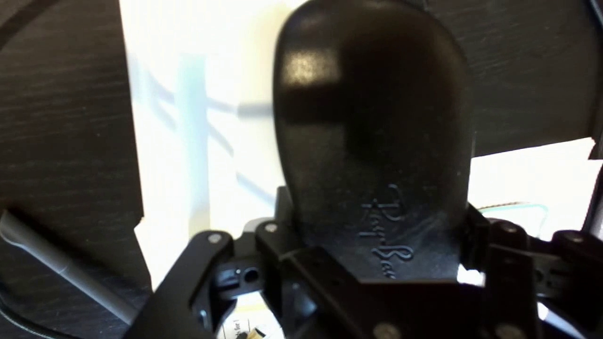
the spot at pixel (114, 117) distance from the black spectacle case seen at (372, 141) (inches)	4.5
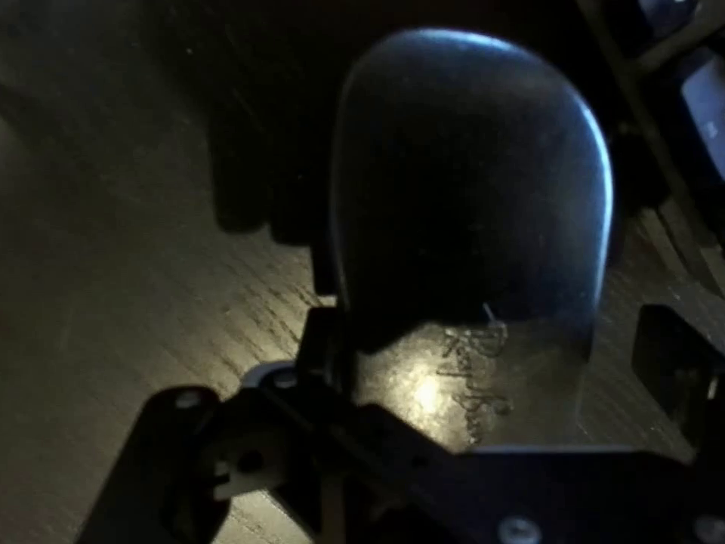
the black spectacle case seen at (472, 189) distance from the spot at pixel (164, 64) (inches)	3.7
